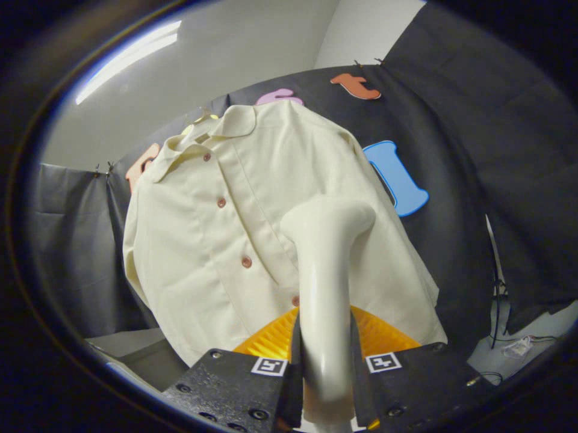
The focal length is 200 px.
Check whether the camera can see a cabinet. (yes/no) no
What's the camera's distance to the garment steamer at (x=324, y=270)? No need to be exact. (Use "skip" if it's out of view.) 5 in
does the camera sit more than 7 in from the cream short-sleeved shirt at (x=220, y=241)
(yes/no)
(Use "skip" if it's out of view.) yes
